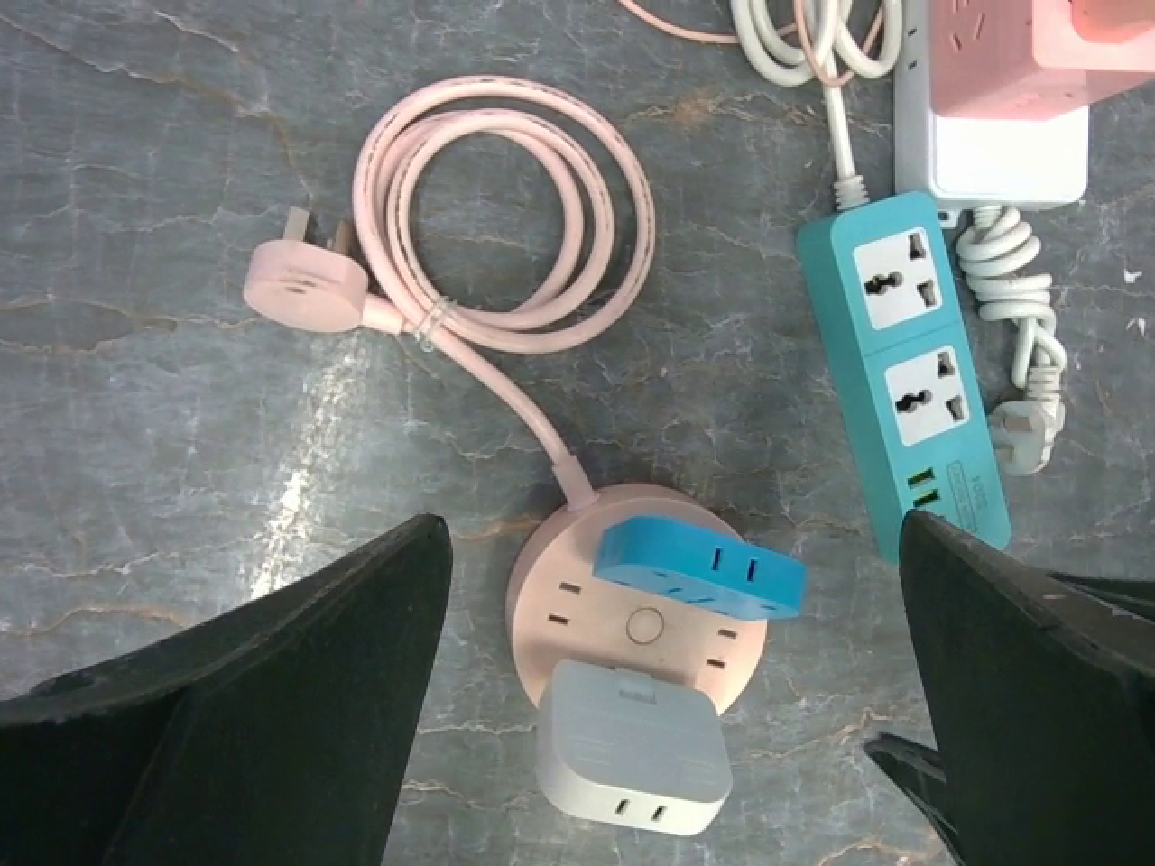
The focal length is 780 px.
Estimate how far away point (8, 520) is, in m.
0.259
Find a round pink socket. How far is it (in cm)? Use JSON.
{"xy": [603, 623], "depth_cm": 29.1}
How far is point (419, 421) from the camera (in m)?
0.293
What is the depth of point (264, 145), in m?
0.268
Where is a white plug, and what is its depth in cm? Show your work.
Location: (634, 771)
Edges: (539, 732), (730, 768)
Span in pixels = √((730 - 539)² + (768 - 732)²) = 194 px
Actual span ≈ 6.7 cm
Depth = focal length × actual span / span in pixels = 780 × 6.7 / 194 = 26.9 cm
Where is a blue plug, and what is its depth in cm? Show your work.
Location: (666, 558)
Edges: (601, 538), (800, 597)
Span in pixels = √((800 - 601)² + (597 - 538)²) = 208 px
Actual span ≈ 6.8 cm
Depth = focal length × actual span / span in pixels = 780 × 6.8 / 208 = 25.5 cm
